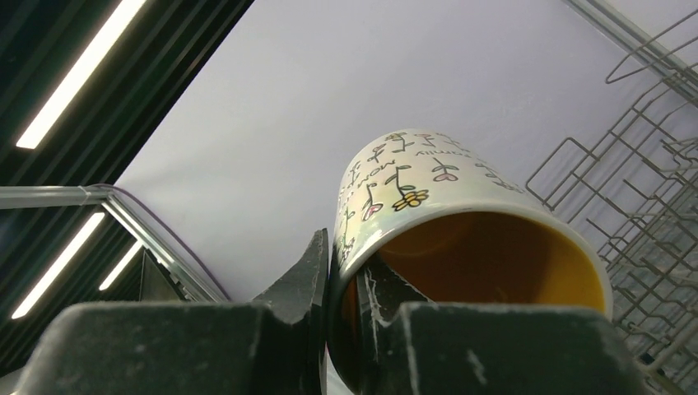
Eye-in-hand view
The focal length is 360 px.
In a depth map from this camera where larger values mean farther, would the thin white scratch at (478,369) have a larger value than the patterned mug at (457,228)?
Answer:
No
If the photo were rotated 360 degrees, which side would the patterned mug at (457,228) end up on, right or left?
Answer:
Right
